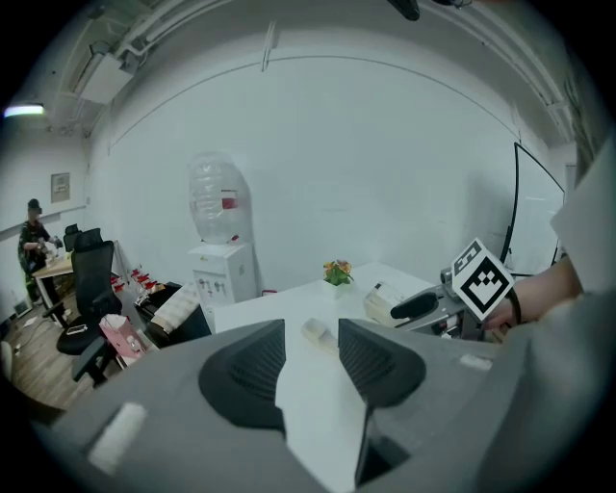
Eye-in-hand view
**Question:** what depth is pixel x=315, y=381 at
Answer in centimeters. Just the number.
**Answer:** 23.5

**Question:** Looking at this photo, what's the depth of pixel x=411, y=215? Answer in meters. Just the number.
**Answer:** 0.785

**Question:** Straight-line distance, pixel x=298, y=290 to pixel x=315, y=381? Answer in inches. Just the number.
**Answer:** 13.8

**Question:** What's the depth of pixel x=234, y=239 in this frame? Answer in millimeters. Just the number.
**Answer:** 797

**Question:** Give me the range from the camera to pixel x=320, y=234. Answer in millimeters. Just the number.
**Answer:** 874

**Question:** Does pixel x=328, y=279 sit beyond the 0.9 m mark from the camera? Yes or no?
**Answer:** No.

